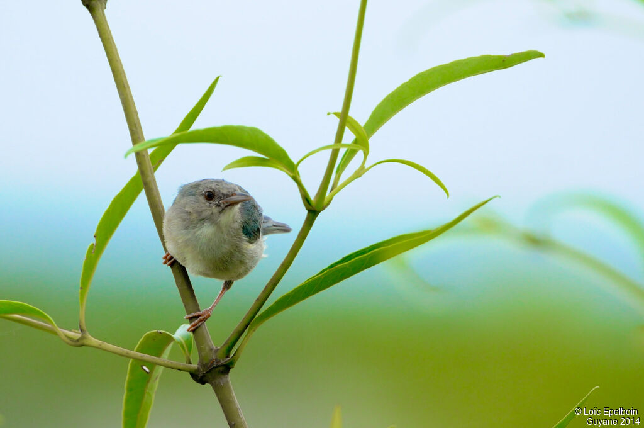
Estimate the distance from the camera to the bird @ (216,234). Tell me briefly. Looks like 41.1 cm.
